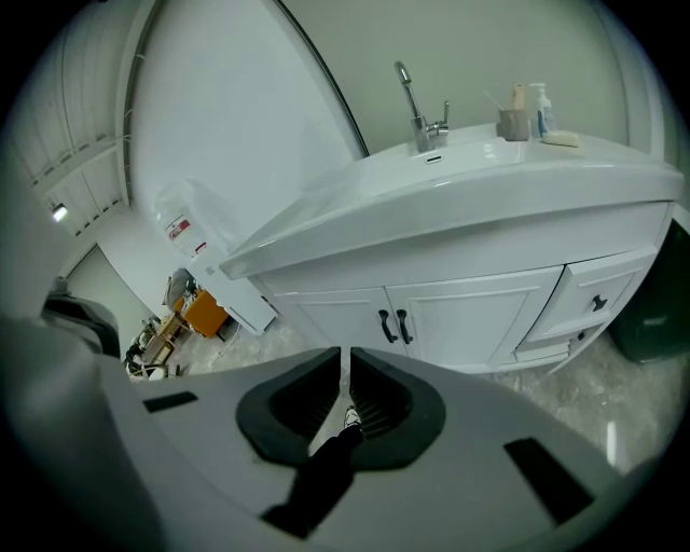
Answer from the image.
1. How far into the scene is the spot at (358, 316), counting from the camera in mm?
about 361 millimeters
2. The spot at (375, 298) further away than the spot at (234, 171)? (Y/N)
N
3. Now find how far the spot at (375, 298) is from the spot at (234, 171). I need it in mm.
about 1002 millimeters
4. Depth reading at the spot at (298, 319) in mm?
about 470 millimeters
5. Is it the spot at (217, 197) or the spot at (447, 180) that's farther from the camera?
the spot at (217, 197)
6. Estimate depth: the spot at (299, 187). I need it in mm.
about 697 millimeters
